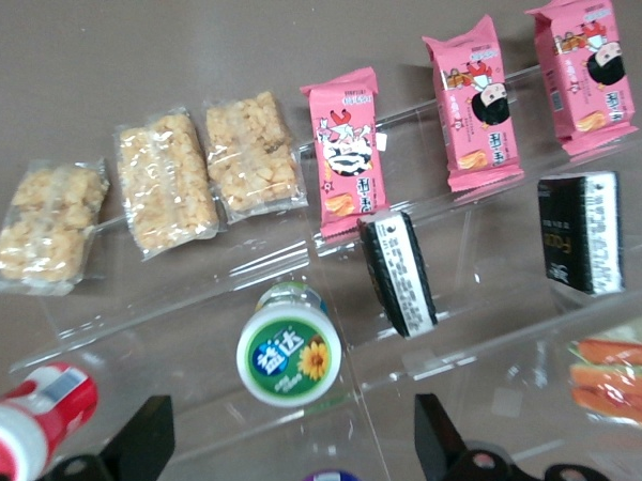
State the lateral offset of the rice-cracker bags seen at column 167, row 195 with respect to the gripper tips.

Left by 11.7 centimeters

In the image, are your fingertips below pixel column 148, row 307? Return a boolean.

True

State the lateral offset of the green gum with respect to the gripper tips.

Left by 0.9 centimeters

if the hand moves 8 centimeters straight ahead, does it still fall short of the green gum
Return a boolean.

False

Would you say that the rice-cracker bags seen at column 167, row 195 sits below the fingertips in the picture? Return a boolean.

False

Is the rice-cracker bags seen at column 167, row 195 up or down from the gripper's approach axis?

Up

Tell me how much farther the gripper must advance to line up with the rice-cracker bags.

18.9 centimeters

